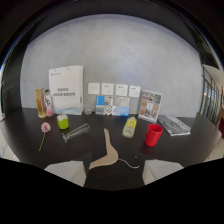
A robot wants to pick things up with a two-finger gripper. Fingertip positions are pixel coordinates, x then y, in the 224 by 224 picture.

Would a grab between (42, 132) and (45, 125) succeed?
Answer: Yes

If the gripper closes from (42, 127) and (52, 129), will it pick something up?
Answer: Yes

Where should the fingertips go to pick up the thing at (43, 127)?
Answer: [[41, 129], [51, 127]]

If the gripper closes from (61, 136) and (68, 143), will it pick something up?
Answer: No

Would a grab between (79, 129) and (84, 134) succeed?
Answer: Yes

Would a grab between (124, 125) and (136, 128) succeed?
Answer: Yes

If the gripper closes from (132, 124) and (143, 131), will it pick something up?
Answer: No

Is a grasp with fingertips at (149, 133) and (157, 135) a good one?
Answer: No

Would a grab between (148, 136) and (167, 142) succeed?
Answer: No

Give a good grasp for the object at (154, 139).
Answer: [[144, 130], [162, 136]]

